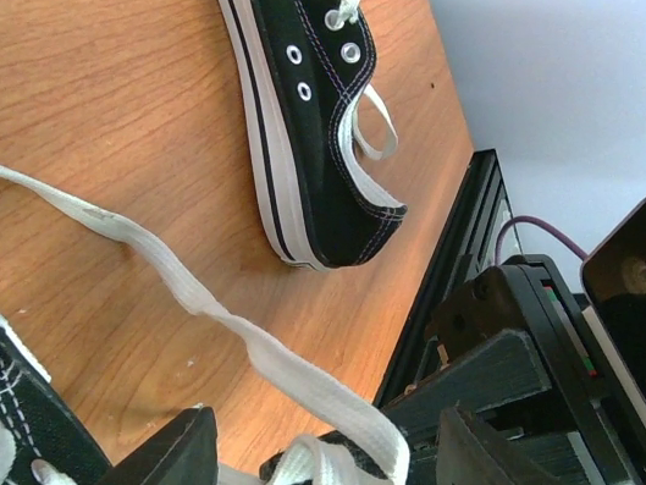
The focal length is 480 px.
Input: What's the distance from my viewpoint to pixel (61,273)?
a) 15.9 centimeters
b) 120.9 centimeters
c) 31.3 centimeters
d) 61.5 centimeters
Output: a
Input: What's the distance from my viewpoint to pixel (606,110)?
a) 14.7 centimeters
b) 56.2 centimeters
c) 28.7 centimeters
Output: b
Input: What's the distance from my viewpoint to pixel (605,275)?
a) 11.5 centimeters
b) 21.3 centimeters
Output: a
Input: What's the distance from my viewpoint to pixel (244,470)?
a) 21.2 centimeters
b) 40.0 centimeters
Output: a
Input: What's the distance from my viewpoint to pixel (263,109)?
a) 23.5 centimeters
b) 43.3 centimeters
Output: a
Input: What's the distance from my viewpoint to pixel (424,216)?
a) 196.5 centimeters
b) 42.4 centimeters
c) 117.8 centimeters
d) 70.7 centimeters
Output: b
